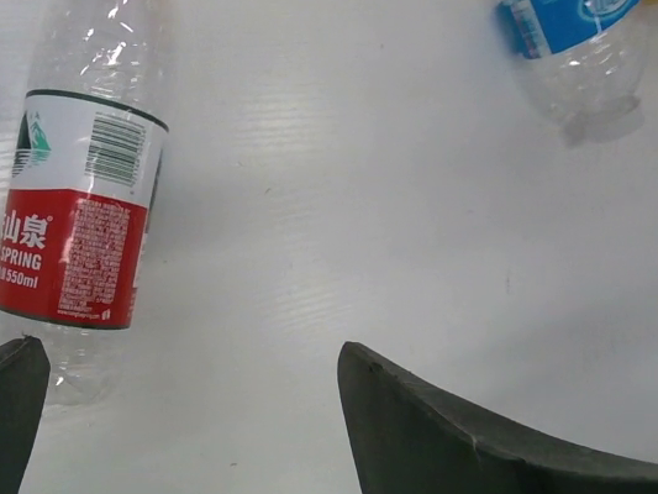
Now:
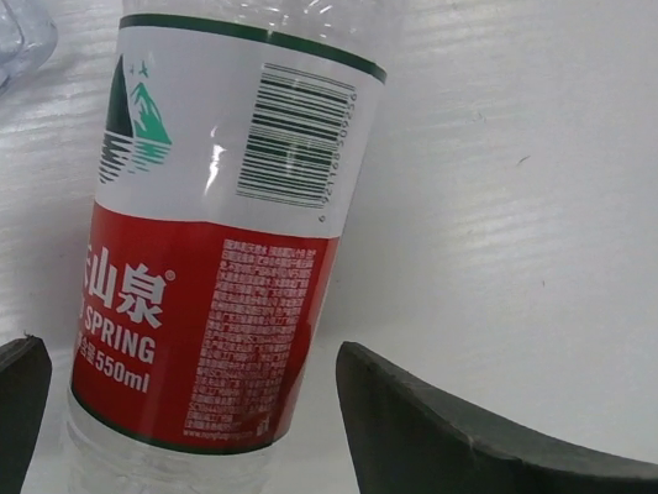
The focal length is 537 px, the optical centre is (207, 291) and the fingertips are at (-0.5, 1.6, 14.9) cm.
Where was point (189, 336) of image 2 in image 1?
[60, 252]
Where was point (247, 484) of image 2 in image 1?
[101, 352]
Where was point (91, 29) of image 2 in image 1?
[9, 103]
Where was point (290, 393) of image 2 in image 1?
[126, 298]
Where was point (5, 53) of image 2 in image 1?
out of view
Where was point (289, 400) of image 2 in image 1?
[126, 303]
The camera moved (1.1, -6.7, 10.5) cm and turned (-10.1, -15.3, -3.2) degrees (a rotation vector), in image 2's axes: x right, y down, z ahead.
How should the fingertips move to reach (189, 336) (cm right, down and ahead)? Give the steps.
Match in image 1: (60, 252)
Lens distortion: small
With the camera's turn undone = (60, 252) rotated by (10.1, 15.3, 3.2) degrees = (210, 153)
Parallax in y = 153 - 336 = -183 px
Pixels from centre = 153 - 291 = -138 px
Depth = (focal length * move down - pixels from centre * move ahead) / parallax = (537 * (-6.7) - (-138) * 10.5) / (-183) = (-3597.9 - (-1449)) / (-183) = -2148.9 / (-183) = 11.7 cm
Right of the camera = (x - centre x) * depth / focal length = (189 - 207) * 11.7 / 537 = -0.4 cm
Down from the camera = (y - centre y) * depth / focal length = (336 - 291) * 11.7 / 537 = 1.0 cm
From the fingertips = (right, down, depth) - fingertips = (-0.4, 1.0, 11.7) - (-0.5, 1.6, 14.9) = (0.1, -0.6, -3.2) cm
Between the fingers? no
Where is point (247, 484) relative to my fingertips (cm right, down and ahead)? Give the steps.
Match in image 1: (101, 352)
Lens distortion: small
With the camera's turn undone = (101, 352) rotated by (10.1, 15.3, 3.2) degrees = (246, 254)
Parallax in y = 254 - 484 = -230 px
Pixels from centre = 254 - 291 = -37 px
Depth = (focal length * move down - pixels from centre * move ahead) / parallax = (537 * (-6.7) - (-37) * 10.5) / (-230) = (-3597.9 - (-388.5)) / (-230) = -3209.4 / (-230) = 14.0 cm
Right of the camera = (x - centre x) * depth / focal length = (247 - 207) * 14.0 / 537 = 1.0 cm
Down from the camera = (y - centre y) * depth / focal length = (484 - 291) * 14.0 / 537 = 5.0 cm
From the fingertips = (right, down, depth) - fingertips = (1.0, 5.0, 14.0) - (-0.5, 1.6, 14.9) = (1.5, 3.4, -0.9) cm
Between the fingers? maybe
